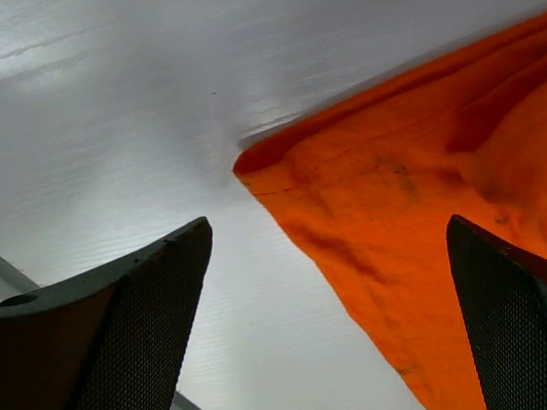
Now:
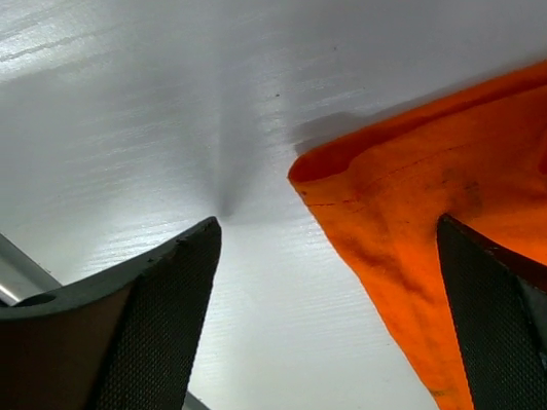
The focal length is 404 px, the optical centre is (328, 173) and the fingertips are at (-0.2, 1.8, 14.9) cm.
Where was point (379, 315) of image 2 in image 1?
[338, 297]
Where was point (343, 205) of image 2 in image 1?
[285, 193]
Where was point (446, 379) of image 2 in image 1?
[410, 357]
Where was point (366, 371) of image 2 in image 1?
[334, 353]
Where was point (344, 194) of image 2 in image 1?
[284, 183]
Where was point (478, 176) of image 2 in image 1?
[405, 161]
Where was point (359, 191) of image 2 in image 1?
[298, 180]
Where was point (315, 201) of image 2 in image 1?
[259, 191]
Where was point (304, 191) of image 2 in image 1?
[248, 182]
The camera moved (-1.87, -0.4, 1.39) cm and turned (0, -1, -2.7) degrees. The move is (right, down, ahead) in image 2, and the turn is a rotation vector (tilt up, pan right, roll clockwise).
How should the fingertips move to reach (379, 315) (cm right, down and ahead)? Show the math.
In image 1: (338, 297)
Lens distortion: small
With the camera's turn undone = (338, 297) rotated by (0, 1, 2.7) degrees = (339, 298)
Shift in x = 339 - 379 = -40 px
Pixels from centre = 339 - 328 = 11 px
Depth = (focal length * move right - pixels from centre * move ahead) / shift = (404 * (-1.87) - 11 * 1.39) / (-40) = (-755.48 - 15.29) / (-40) = -770.77 / (-40) = 19.3 cm
Right of the camera ≈ 2.5 cm
Down from the camera ≈ 6.9 cm
From the fingertips = (right, down, depth) - fingertips = (2.5, 6.9, 19.3) - (-0.2, 1.8, 14.9) = (2.7, 5.1, 4.4) cm
If I closed now, would that point be between the fingertips? no
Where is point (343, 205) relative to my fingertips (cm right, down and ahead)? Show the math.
In image 1: (285, 193)
Lens distortion: small
With the camera's turn undone = (285, 193) rotated by (0, 1, 2.7) degrees = (291, 191)
Shift in x = 291 - 343 = -52 px
Pixels from centre = 291 - 328 = -37 px
Depth = (focal length * move right - pixels from centre * move ahead) / shift = (404 * (-1.87) - (-37) * 1.39) / (-52) = (-755.48 - (-51.43)) / (-52) = -704.05 / (-52) = 13.5 cm
Right of the camera = (x - centre x) * depth / focal length = (343 - 328) * 13.5 / 404 = 0.5 cm
Down from the camera = (y - centre y) * depth / focal length = (205 - 173) * 13.5 / 404 = 1.1 cm
From the fingertips = (right, down, depth) - fingertips = (0.5, 1.1, 13.5) - (-0.2, 1.8, 14.9) = (0.7, -0.7, -1.4) cm
If I closed now, would that point be between the fingertips? maybe
